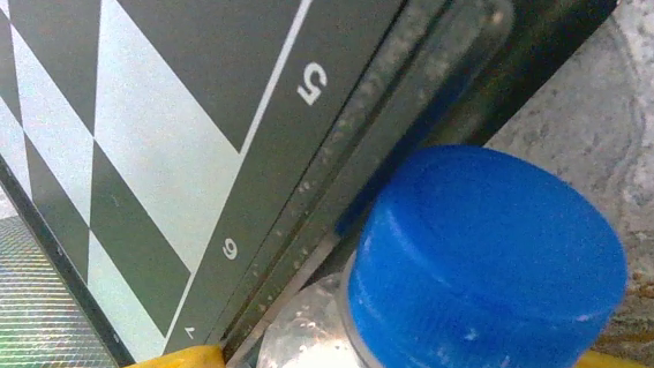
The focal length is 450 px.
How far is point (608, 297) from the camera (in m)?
0.048
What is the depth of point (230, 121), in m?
0.064
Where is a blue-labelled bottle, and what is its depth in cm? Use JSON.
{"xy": [427, 358], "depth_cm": 5.1}
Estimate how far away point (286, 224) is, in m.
0.064
